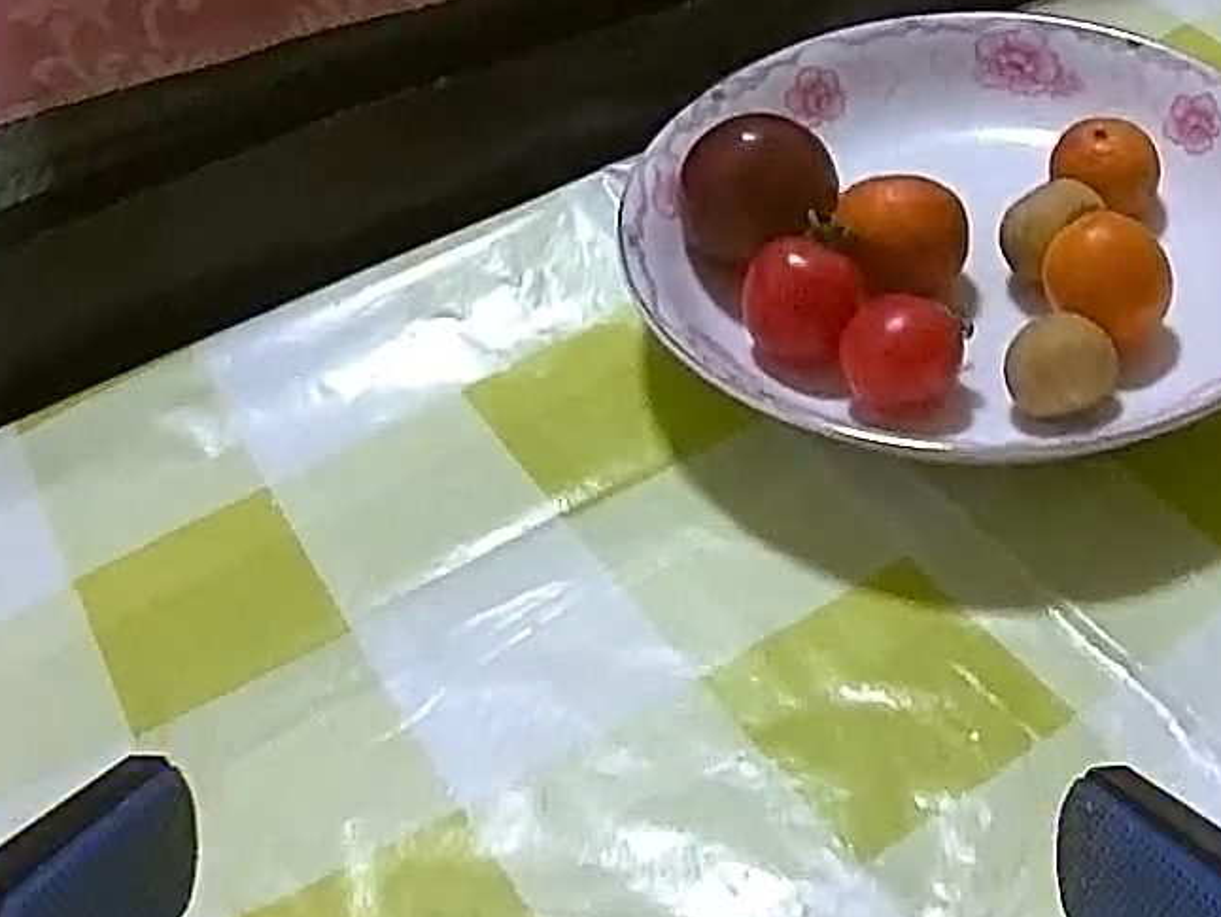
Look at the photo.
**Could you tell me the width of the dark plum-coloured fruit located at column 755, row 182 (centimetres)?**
Roughly 4.1 centimetres.

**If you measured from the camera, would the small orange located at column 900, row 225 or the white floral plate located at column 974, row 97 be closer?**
The small orange.

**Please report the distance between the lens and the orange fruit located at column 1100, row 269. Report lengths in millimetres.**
Roughly 319 millimetres.

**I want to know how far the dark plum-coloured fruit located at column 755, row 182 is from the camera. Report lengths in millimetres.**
Roughly 351 millimetres.

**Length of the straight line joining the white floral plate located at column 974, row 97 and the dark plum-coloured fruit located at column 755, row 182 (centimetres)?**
Roughly 10.1 centimetres.

